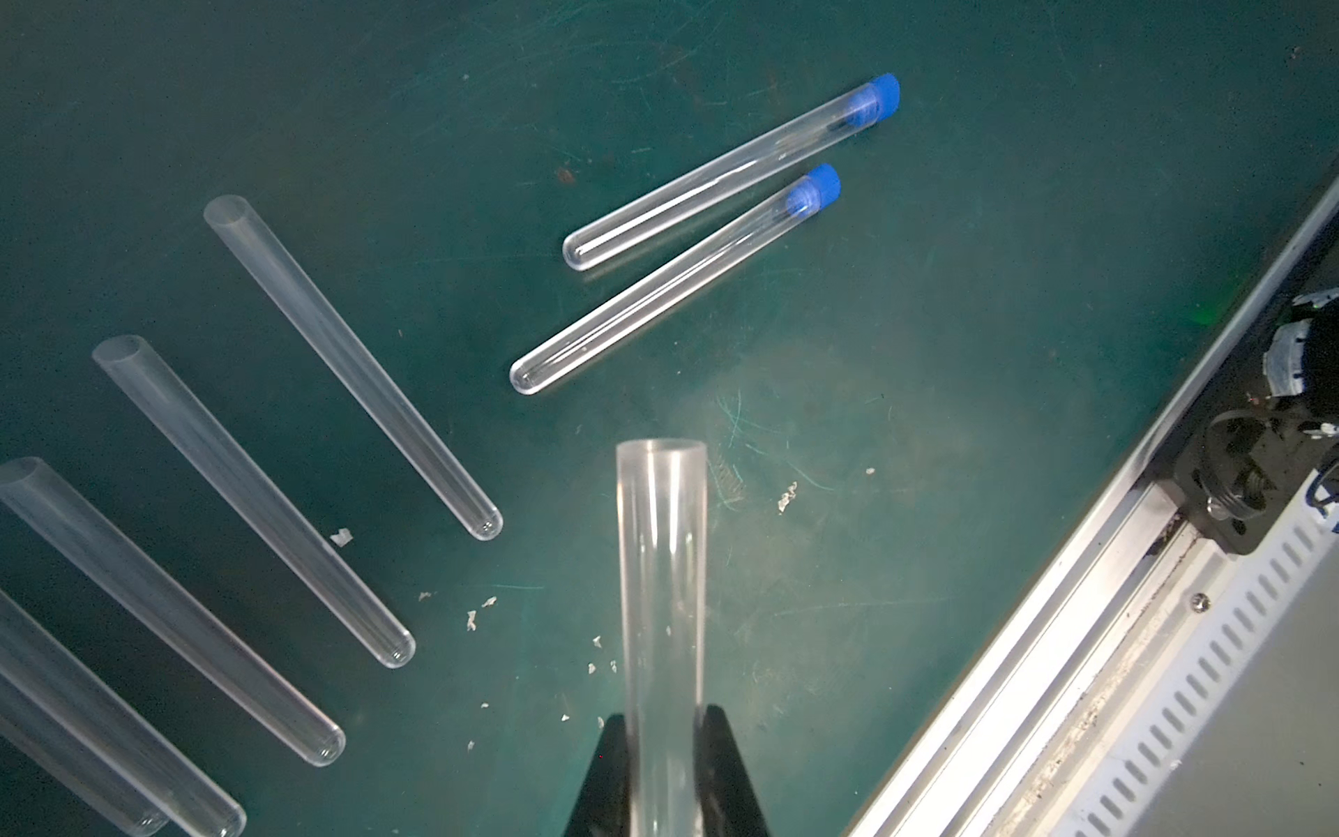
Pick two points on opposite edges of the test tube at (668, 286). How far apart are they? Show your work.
True size ≈ 16.6 cm
Endpoints: (513, 386), (838, 178)
Size in pixels = sqrt((838 - 513)^2 + (386 - 178)^2) = 386 px
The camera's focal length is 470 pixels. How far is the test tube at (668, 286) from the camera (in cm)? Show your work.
Depth = focal length * true size / size in pixels = 470 * 16.6 / 386 = 20.2 cm
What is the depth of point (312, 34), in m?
0.179
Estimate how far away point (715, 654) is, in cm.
21.3
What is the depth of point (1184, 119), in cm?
23.8
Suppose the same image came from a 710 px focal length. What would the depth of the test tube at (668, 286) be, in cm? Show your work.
Depth = focal length * true size / size in pixels = 710 * 16.6 / 386 = 30.5 cm
